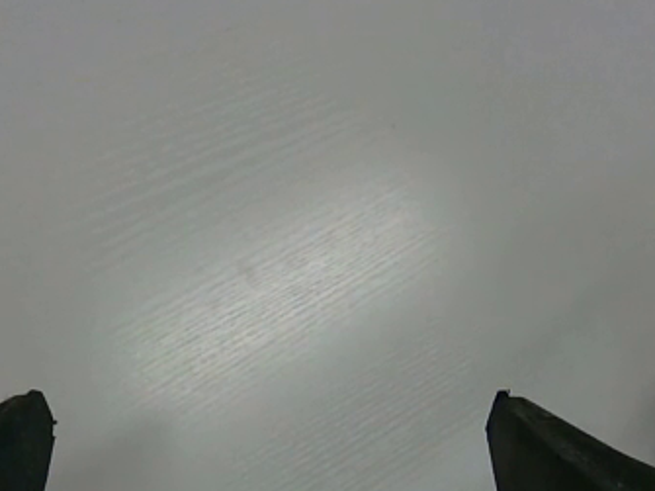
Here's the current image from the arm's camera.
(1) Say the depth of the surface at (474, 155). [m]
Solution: 0.430 m
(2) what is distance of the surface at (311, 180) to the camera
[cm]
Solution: 39.2 cm
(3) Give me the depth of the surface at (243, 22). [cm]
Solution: 39.5 cm
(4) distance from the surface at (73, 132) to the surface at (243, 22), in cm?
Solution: 10.4 cm
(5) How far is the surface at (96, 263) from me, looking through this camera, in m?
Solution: 0.346 m
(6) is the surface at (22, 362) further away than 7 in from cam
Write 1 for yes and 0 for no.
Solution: 1
